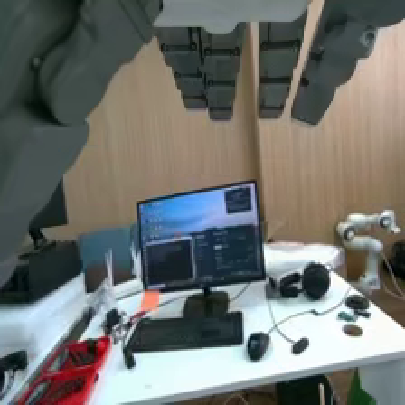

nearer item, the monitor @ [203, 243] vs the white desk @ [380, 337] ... the white desk
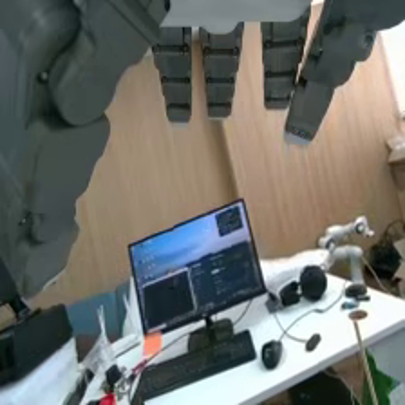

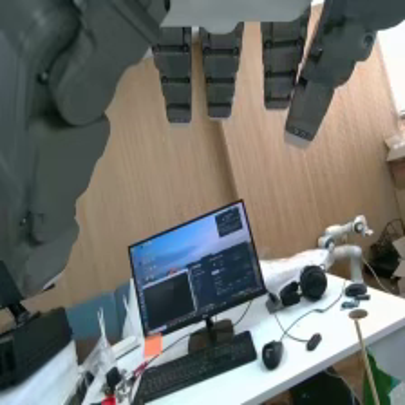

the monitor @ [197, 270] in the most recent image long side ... 0.531 metres
